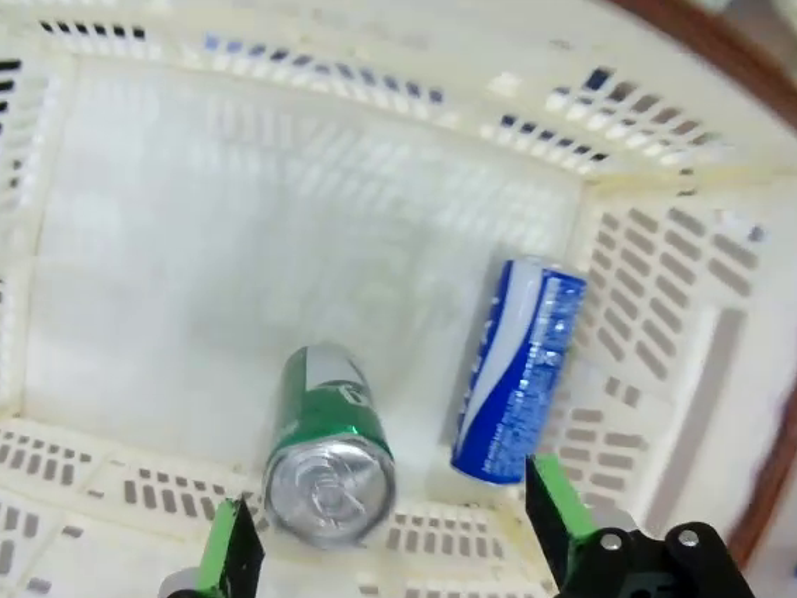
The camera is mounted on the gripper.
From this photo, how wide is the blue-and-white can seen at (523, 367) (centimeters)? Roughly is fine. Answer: 5 cm
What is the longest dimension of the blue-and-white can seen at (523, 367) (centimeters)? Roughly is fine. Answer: 13 cm
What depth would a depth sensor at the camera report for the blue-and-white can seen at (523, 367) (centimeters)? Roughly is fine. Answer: 28 cm
